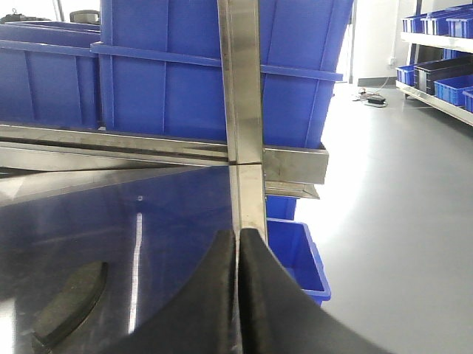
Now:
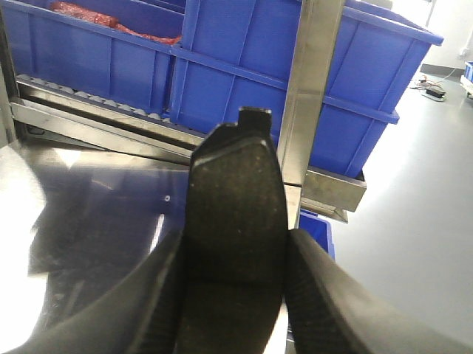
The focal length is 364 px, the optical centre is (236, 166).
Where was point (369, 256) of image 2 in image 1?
[355, 258]
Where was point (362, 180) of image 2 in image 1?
[323, 149]
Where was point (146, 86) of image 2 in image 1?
[74, 102]
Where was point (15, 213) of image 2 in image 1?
out of view
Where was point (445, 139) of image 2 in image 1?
[396, 137]
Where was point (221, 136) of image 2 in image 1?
moved
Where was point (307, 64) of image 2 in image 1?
[235, 23]
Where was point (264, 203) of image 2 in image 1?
moved
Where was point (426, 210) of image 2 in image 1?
[397, 203]
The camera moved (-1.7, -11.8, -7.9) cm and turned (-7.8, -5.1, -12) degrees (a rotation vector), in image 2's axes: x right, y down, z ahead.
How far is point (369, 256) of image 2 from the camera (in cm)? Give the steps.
Match in image 1: (355, 258)
Lens distortion: small
With the camera's turn undone = (355, 258) rotated by (7.8, 5.1, 12) degrees = (371, 235)
Shift in y = 235 - 256 = -21 px
Pixels from centre = 235 - 166 = 69 px
Depth = (focal length · move down - pixels from centre · move ahead) / shift = (364 · (-11.8) - 69 · (-7.9)) / (-21) = (-4295.2 - (-545.1)) / (-21) = -3750.1 / (-21) = 178.6 cm
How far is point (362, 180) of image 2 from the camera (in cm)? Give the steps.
Match in image 1: (323, 149)
Lens distortion: small
With the camera's turn undone = (323, 149) rotated by (7.8, 5.1, 12) degrees = (366, 121)
Shift in y = 121 - 180 = -59 px
Pixels from centre = 121 - 166 = -45 px
Depth = (focal length · move down - pixels from centre · move ahead) / shift = (364 · (-11.8) - (-45) · (-7.9)) / (-59) = (-4295.2 - 355.5) / (-59) = -4650.7 / (-59) = 78.8 cm
